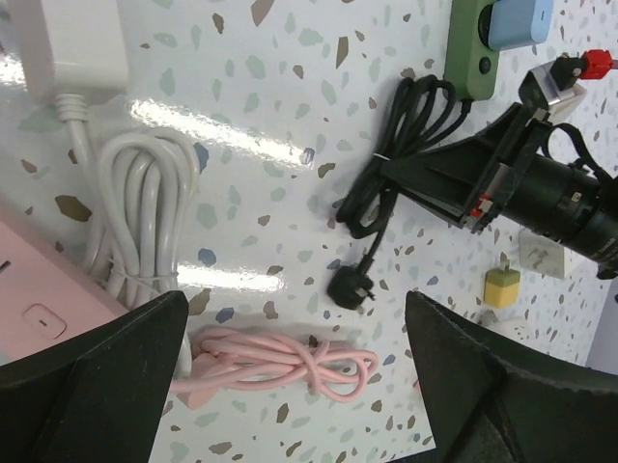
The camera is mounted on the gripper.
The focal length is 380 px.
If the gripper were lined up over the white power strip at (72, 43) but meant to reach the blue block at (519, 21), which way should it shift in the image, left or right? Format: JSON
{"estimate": "right"}
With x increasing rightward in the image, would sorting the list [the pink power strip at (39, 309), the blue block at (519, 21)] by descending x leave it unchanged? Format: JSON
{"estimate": "no"}
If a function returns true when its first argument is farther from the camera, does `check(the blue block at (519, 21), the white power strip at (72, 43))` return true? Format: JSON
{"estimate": "yes"}
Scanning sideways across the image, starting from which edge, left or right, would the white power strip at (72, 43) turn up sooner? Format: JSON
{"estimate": "left"}
